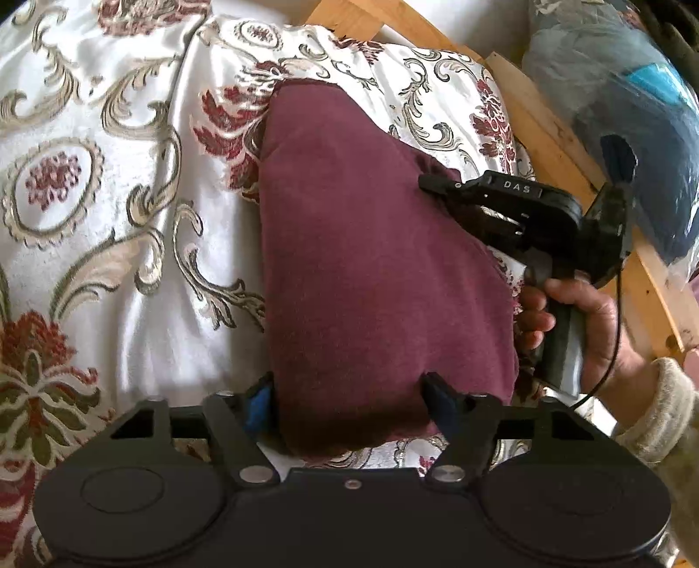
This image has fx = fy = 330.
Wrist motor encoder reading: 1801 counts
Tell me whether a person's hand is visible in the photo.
Yes, a person's hand is visible on the right side.
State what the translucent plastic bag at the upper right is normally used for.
Holding or storing things.
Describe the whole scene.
A maroon fabric item rests on a shiny white cloth with red and beige floral patterns, with black gripper jaws at the bottom of the view. On the right, a hand holds a black device marked DAS against the fabric. Wooden beams and a translucent plastic bag are behind it.
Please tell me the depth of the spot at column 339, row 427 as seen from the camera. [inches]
5.4 inches
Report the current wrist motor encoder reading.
The wrist motor encoder reads 1801 counts.
